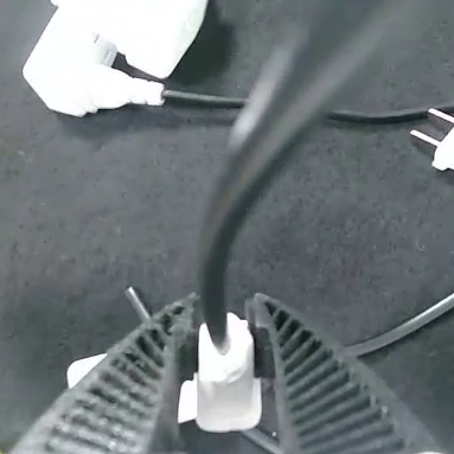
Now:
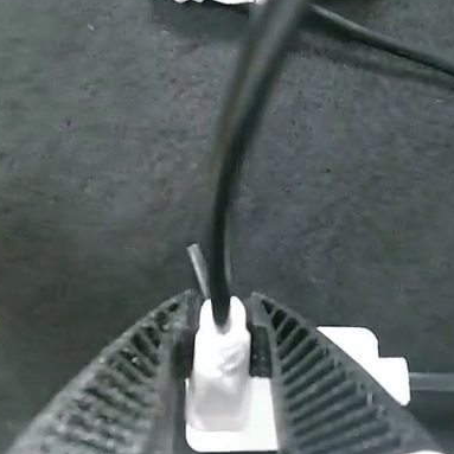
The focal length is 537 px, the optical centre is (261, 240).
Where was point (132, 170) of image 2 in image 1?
[75, 248]
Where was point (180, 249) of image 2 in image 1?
[121, 294]
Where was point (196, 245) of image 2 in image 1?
[131, 288]
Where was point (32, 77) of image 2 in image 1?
out of view
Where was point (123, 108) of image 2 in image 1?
[59, 205]
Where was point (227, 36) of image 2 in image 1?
[121, 130]
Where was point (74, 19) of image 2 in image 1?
[8, 151]
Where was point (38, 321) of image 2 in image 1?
[34, 377]
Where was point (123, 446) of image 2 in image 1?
moved
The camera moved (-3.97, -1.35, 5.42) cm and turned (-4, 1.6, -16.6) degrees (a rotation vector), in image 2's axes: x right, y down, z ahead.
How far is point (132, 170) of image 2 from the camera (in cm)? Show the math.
Same point in image 1: (75, 248)
Lens distortion: small
Corrected for the turn = (75, 248) rotated by (4, -1.6, 16.6) degrees = (68, 154)
Disparity in x = 68 - 132 = -64 px
Pixels from centre = 68 - 261 = -193 px
Depth = (focal length * move right - pixels from centre * move ahead) / disparity = (537 * (-3.97) - (-193) * 5.42) / (-64) = (-2131.89 - (-1046.06)) / (-64) = -1085.83 / (-64) = 17.0 cm
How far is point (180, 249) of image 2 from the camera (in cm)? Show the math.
Same point in image 1: (121, 294)
Lens distortion: small
Corrected for the turn = (121, 294) rotated by (4, -1.6, 16.6) degrees = (101, 213)
Disparity in x = 101 - 180 = -79 px
Pixels from centre = 101 - 261 = -160 px
Depth = (focal length * move right - pixels from centre * move ahead) / disparity = (537 * (-3.97) - (-160) * 5.42) / (-79) = (-2131.89 - (-867.2)) / (-79) = -1264.69 / (-79) = 16.0 cm
